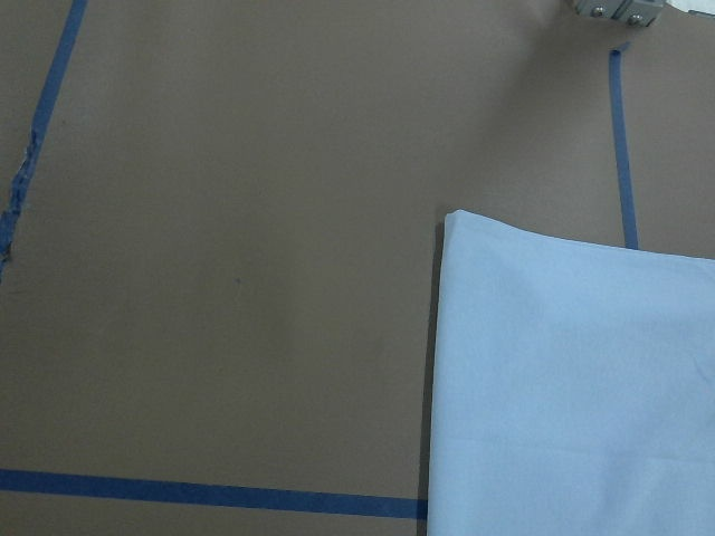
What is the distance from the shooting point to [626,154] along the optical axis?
383mm

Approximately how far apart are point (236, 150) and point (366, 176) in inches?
3.44

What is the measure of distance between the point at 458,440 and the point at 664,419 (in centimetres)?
13.5

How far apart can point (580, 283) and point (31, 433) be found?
334 mm

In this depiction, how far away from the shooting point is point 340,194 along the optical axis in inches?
13.38

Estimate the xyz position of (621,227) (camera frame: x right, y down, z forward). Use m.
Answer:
(0.184, -0.031, 0.362)

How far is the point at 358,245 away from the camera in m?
0.33

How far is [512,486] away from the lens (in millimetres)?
293

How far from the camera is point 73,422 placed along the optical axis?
275 mm

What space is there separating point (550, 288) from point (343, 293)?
0.14 m

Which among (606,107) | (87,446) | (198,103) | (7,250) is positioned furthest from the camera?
(606,107)

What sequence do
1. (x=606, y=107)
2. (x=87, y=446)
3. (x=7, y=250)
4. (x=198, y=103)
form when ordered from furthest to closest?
(x=606, y=107)
(x=198, y=103)
(x=7, y=250)
(x=87, y=446)

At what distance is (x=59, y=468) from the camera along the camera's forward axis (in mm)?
267

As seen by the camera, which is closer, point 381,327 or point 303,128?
point 381,327

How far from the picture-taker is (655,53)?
0.42 meters

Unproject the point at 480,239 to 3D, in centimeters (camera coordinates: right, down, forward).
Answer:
(8.1, -2.1, 34.2)

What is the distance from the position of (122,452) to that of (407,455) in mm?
153

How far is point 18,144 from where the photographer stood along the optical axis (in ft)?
1.05

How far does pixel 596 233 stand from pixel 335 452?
0.23m

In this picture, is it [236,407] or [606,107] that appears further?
[606,107]

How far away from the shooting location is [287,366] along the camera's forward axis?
0.982ft

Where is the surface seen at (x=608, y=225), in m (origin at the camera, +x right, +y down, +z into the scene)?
(0.174, -0.032, 0.361)

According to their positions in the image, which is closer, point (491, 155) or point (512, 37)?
point (491, 155)
